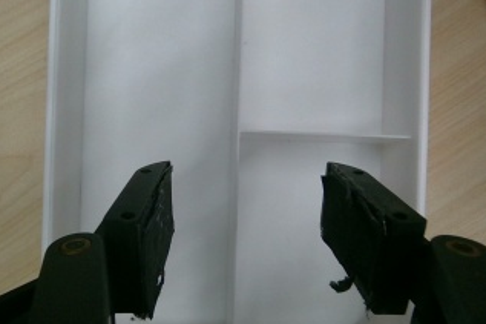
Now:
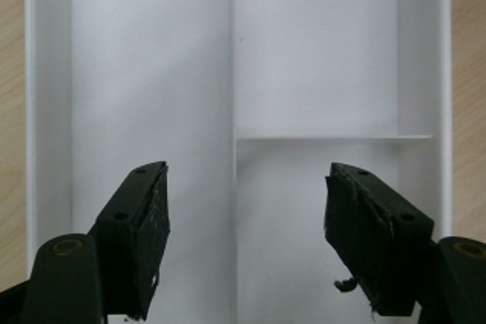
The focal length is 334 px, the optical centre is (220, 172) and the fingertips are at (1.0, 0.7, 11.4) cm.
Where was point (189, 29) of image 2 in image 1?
[197, 29]
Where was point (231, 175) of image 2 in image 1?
[233, 169]
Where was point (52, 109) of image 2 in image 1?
[69, 98]
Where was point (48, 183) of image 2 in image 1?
[62, 166]
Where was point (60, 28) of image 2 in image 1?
[78, 22]
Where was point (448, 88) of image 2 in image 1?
[426, 94]
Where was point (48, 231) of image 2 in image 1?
[60, 215]
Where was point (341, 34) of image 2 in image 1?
[334, 40]
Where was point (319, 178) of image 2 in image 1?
[313, 175]
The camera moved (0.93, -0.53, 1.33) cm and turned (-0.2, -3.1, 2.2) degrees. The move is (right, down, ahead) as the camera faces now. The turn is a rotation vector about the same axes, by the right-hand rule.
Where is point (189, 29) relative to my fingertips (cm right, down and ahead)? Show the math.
In image 1: (197, 29)
Lens distortion: small
Corrected for the turn = (197, 29) rotated by (0.2, 3.1, -2.2) degrees = (210, 29)
Shift in x = 210 - 189 = 21 px
Pixels from centre = 210 - 220 = -10 px
Depth = (focal length × move right - pixels from centre × move ahead) / shift = (334 × 0.93 - (-10) × 1.33) / 21 = (310.62 - (-13.3)) / 21 = 323.92 / 21 = 15.4 cm
Right of the camera = (x - centre x) × depth / focal length = (189 - 220) × 15.4 / 334 = -1.4 cm
Down from the camera = (y - centre y) × depth / focal length = (29 - 172) × 15.4 / 334 = -6.6 cm
Offset = (right, down, depth) - fingertips = (-1.4, -6.6, 15.4) - (1.0, 0.7, 11.4) = (-2.4, -7.3, 4.0) cm
Is that point where the fingertips would close? no
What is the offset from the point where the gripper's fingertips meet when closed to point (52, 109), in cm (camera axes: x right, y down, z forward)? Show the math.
In image 1: (69, 98)
Lens distortion: small
Corrected for the turn = (69, 98) rotated by (0.2, 3.1, -2.2) degrees = (87, 104)
Shift in x = 87 - 52 = 35 px
Pixels from centre = 87 - 220 = -133 px
Depth = (focal length × move right - pixels from centre × move ahead) / shift = (334 × 0.93 - (-133) × 1.33) / 35 = (310.62 - (-176.89)) / 35 = 487.51 / 35 = 13.9 cm
Right of the camera = (x - centre x) × depth / focal length = (52 - 220) × 13.9 / 334 = -7.0 cm
Down from the camera = (y - centre y) × depth / focal length = (109 - 172) × 13.9 / 334 = -2.6 cm
Offset = (right, down, depth) - fingertips = (-7.0, -2.6, 13.9) - (1.0, 0.7, 11.4) = (-8.0, -3.3, 2.5) cm
Is that point where the fingertips would close? no
